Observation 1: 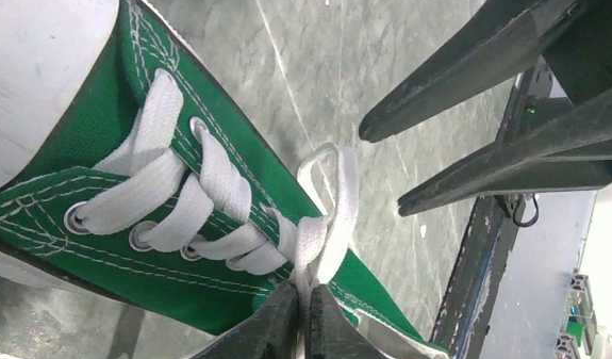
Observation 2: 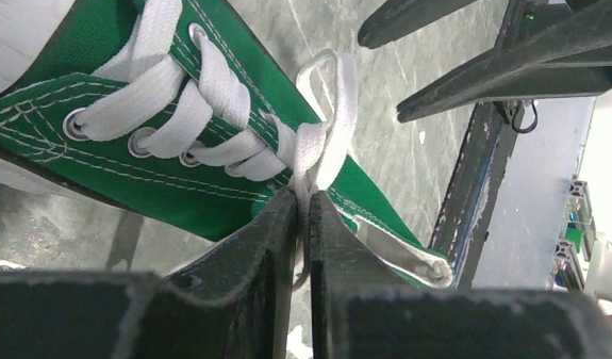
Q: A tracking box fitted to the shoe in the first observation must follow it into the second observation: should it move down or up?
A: up
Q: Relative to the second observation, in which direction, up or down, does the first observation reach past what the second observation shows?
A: up
